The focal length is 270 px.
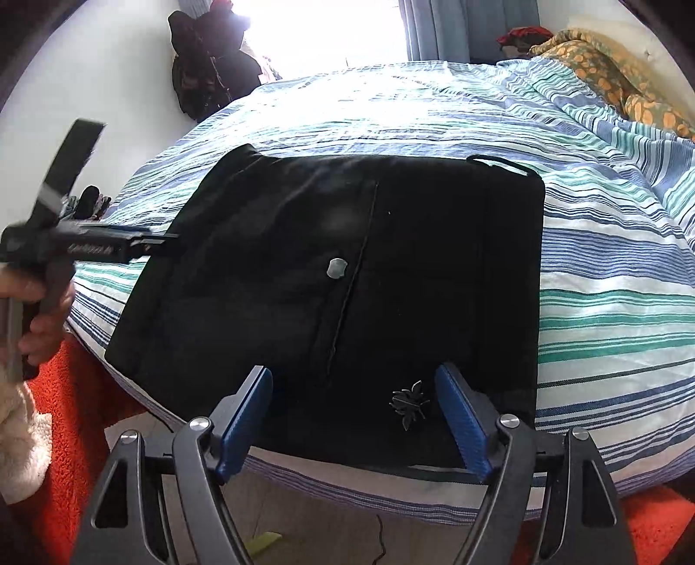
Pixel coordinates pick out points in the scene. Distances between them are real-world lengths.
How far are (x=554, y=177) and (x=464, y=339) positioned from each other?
28.3 cm

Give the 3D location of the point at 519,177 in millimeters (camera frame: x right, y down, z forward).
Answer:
(109, -78, 136)

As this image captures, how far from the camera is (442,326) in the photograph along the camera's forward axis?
0.130 meters

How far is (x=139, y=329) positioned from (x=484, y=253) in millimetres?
269

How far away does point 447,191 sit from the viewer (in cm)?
15.3

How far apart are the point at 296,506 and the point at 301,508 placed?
1.3cm

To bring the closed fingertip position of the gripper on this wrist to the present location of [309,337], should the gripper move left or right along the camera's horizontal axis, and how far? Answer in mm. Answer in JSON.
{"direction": "left", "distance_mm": 24}

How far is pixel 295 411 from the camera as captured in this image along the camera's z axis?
134 millimetres

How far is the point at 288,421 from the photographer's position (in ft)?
0.440

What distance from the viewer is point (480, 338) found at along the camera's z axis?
12.2 centimetres

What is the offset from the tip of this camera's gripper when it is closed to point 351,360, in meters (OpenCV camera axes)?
(-0.001, -0.005, 0.005)

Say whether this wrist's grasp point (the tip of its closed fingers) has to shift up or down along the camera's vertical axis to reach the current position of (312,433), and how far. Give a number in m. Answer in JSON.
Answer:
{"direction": "down", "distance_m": 0.037}

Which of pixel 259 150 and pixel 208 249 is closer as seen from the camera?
pixel 208 249

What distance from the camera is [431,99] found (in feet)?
1.848

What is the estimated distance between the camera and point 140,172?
25.67 inches

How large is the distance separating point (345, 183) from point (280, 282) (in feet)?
0.287

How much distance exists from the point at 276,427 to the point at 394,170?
0.601 feet

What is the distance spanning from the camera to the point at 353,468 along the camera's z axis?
0.417ft

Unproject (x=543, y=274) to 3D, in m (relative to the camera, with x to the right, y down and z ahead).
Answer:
(0.141, -0.017, 0.158)

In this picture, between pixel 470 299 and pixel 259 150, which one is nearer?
pixel 470 299

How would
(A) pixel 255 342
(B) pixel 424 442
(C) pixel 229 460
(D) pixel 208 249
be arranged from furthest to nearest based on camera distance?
(D) pixel 208 249, (A) pixel 255 342, (B) pixel 424 442, (C) pixel 229 460

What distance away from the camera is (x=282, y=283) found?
167mm

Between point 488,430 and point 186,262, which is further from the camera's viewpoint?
point 186,262

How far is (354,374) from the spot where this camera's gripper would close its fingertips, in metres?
0.004

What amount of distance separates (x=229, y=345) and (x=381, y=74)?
4.550 feet

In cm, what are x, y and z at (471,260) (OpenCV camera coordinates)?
(6.7, -2.1, 13.7)

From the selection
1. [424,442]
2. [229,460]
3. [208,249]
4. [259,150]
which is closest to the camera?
[229,460]
